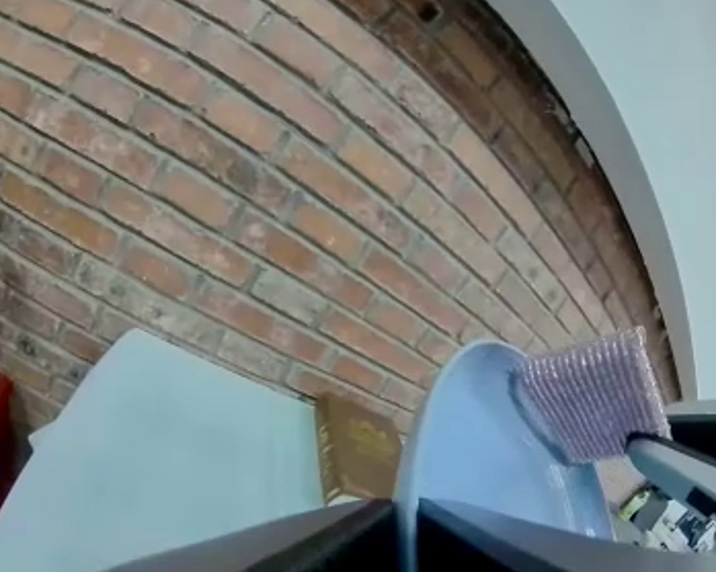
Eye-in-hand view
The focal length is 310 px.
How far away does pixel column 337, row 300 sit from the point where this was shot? Maybe 48.6 centimetres.
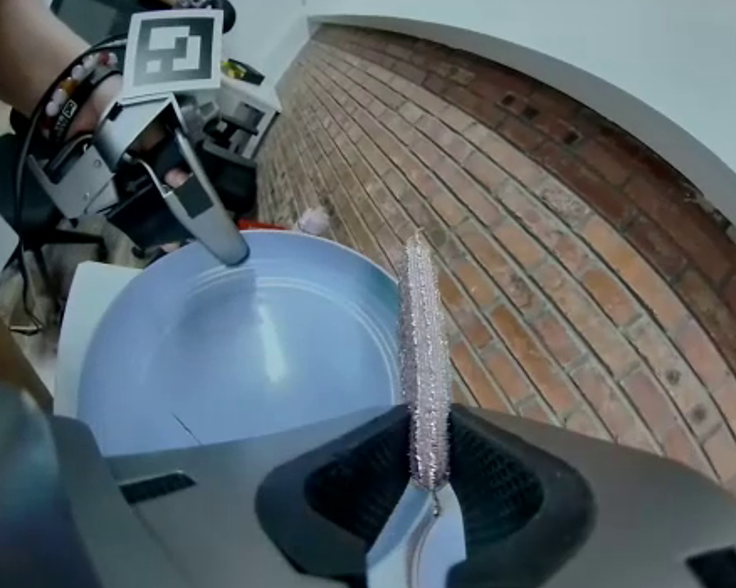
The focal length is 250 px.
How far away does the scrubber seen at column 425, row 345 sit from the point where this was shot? Maybe 10.9 centimetres.
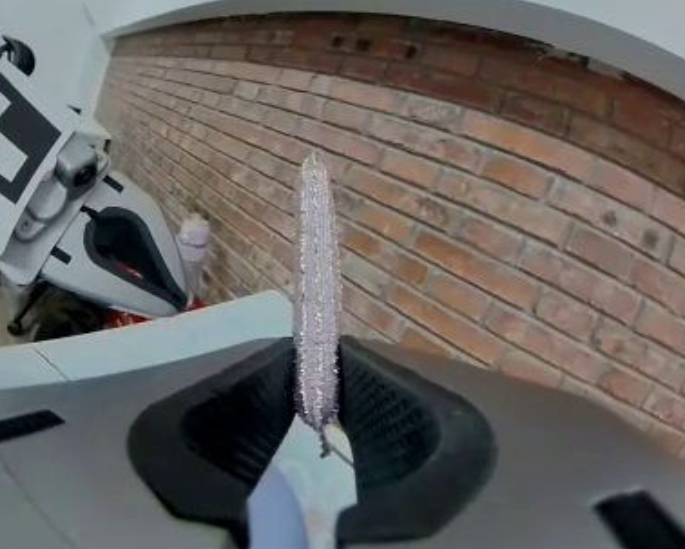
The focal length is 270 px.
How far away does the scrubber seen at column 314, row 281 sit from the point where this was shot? Maybe 11.8 centimetres.
